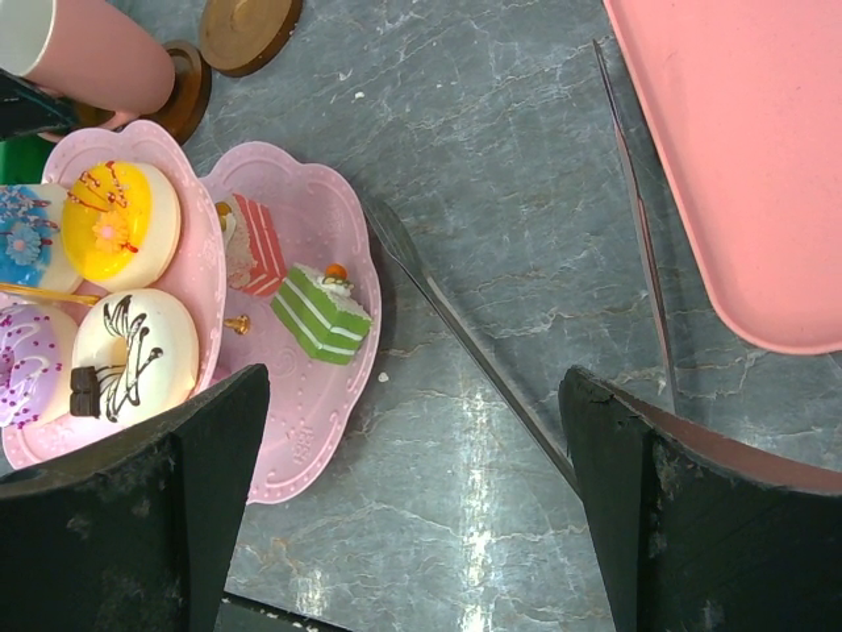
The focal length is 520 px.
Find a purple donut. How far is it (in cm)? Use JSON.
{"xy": [36, 335], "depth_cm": 27.0}
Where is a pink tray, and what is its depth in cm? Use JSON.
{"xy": [738, 79], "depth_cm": 25.3}
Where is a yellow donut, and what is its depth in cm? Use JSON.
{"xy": [121, 220], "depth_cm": 24.5}
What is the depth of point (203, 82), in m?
0.444
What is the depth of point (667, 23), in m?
0.273
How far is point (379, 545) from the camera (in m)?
0.304
